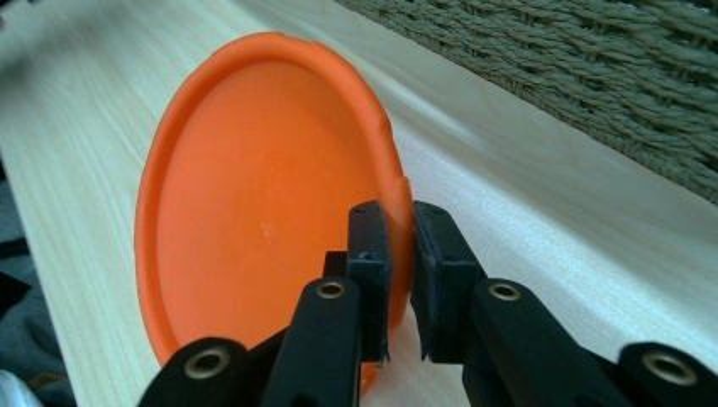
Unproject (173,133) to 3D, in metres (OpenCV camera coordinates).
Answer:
(-0.091, -0.035, 0.181)

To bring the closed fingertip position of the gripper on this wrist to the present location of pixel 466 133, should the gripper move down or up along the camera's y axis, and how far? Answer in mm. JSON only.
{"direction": "up", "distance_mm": 40}

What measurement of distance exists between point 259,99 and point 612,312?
158mm

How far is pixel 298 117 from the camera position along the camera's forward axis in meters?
0.141

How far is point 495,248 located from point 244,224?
0.108m

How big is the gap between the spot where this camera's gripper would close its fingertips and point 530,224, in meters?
0.072

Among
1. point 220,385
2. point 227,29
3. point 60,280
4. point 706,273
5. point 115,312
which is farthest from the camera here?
point 227,29

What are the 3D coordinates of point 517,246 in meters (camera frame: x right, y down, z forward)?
(0.064, 0.017, 0.147)

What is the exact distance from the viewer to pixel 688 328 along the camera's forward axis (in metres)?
0.121

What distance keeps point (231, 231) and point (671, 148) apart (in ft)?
0.578

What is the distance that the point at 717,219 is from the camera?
132 millimetres

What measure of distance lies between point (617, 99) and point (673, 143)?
0.079 ft

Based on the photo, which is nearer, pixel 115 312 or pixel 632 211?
pixel 632 211

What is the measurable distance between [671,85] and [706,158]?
0.104 feet

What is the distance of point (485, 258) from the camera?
14.8 cm

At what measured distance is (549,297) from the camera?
136 millimetres

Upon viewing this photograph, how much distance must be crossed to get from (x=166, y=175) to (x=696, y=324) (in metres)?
0.224

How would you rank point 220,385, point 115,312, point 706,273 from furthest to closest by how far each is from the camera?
point 115,312, point 706,273, point 220,385

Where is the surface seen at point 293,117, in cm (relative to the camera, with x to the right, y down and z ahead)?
(-2.5, -3.3, 14.3)

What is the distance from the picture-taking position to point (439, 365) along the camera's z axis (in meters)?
0.137

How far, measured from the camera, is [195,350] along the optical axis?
0.057 meters

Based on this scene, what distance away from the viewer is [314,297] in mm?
66

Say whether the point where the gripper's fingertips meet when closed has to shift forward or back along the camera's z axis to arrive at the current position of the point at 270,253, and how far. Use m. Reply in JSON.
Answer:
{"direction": "forward", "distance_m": 0.043}

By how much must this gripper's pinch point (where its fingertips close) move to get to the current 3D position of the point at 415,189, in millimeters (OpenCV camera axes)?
(18, -13, 58)

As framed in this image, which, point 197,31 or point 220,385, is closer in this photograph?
point 220,385

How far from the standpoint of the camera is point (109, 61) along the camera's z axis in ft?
0.974

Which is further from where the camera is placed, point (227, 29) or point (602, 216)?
point (227, 29)
